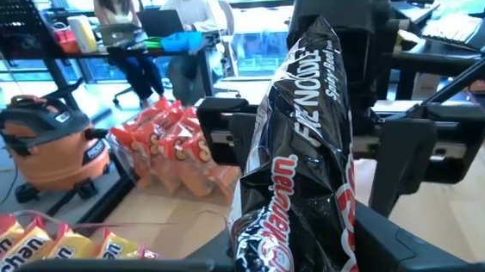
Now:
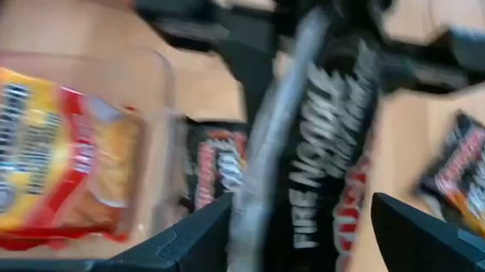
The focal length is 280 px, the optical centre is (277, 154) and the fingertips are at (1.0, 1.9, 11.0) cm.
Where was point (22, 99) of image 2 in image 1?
[116, 254]
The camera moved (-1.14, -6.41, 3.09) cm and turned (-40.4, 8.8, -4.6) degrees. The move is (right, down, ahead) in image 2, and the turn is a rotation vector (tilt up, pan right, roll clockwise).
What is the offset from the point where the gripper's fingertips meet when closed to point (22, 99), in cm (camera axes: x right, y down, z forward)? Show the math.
Same point in image 1: (116, 254)
Lens distortion: small
Without the rotation = (116, 254) rotated by (40.4, -8.8, 4.6) degrees = (47, 30)
Disparity in y = 30 - 99 = -69 px
Pixels from centre = 30 - 154 = -124 px
Depth = (focal length · move down - pixels from centre · move ahead) / disparity = (280 · (-6.41) - (-124) · 3.09) / (-69) = (-1794.8 - (-383.16)) / (-69) = -1411.64 / (-69) = 20.5 cm
Right of the camera ≈ -18.9 cm
Down from the camera ≈ -4.1 cm
From the fingertips = (right, down, depth) - fingertips = (-18.9, -4.1, 20.5) - (1.0, 1.9, 11.0) = (-19.9, -6.0, 9.5) cm
Would closing now pinch that exact spot? no
